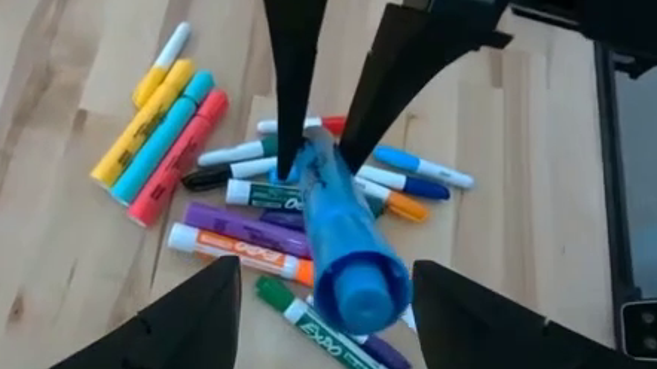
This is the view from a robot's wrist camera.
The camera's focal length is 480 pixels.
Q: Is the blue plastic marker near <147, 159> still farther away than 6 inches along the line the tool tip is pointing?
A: Yes.
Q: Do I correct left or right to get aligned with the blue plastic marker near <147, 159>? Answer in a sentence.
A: To bring the tool in line with the blue plastic marker near <147, 159>, nudge it left.
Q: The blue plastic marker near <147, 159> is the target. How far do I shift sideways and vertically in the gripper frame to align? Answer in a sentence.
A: It's 4.3 inches left and 1.6 inches down in the gripper's frame.
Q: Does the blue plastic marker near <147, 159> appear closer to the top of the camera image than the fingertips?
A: Yes.
